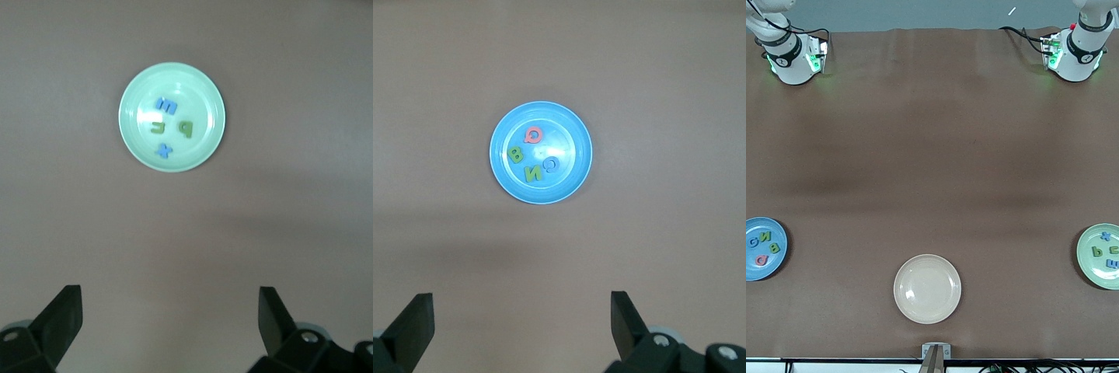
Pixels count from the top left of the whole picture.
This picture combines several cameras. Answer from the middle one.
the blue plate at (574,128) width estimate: 197 mm
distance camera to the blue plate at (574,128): 586 mm
